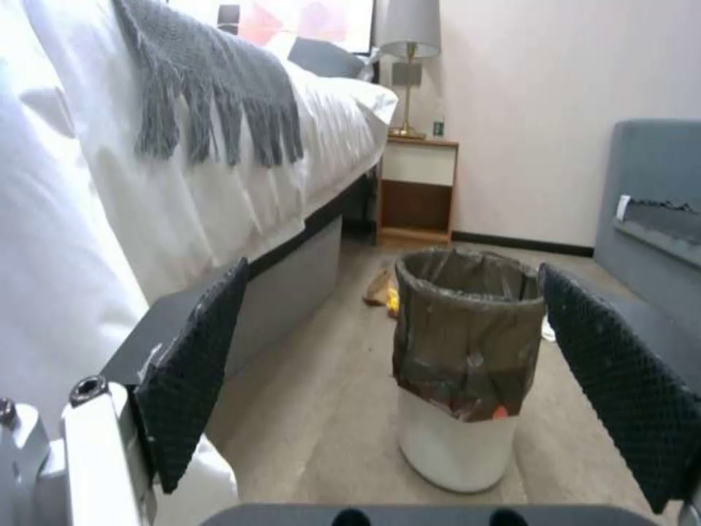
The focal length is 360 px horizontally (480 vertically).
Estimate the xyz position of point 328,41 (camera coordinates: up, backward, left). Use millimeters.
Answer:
(893, -1882, 112)

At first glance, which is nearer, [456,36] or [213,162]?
[213,162]

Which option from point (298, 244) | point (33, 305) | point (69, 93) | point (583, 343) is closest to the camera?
point (583, 343)

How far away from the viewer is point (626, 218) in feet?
5.101

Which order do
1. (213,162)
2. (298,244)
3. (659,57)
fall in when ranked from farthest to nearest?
(659,57) → (298,244) → (213,162)

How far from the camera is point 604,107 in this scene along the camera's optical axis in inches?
70.07

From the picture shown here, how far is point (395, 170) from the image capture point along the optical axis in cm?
174.8

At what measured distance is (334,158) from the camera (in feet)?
3.370

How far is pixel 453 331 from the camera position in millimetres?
507

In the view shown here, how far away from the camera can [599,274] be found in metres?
1.704

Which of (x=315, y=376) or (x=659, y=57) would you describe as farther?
(x=659, y=57)

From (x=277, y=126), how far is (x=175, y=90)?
0.859ft

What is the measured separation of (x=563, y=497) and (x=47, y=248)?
0.714 m

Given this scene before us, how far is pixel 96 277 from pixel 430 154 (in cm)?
160.6

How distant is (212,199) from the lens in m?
0.491

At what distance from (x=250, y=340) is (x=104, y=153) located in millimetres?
556

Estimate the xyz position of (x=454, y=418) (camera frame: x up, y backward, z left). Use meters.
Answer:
(-0.168, -0.526, -0.154)

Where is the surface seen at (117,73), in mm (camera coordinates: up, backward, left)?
(143, -349, 229)

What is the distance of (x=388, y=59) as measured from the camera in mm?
1927

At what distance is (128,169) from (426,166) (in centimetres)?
151.0

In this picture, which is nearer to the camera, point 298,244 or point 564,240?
point 298,244

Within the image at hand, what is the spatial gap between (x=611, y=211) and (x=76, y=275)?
211.4cm

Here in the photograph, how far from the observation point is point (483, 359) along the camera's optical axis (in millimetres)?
503
